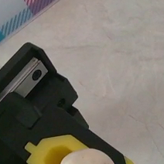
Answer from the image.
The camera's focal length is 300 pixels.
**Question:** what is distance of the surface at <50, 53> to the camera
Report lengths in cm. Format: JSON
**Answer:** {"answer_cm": 57.2}

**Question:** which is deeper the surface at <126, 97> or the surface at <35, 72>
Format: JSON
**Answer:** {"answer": "surface at <126, 97>"}

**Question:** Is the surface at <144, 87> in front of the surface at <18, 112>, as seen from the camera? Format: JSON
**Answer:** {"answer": false}

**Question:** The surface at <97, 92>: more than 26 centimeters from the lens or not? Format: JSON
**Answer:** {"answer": true}

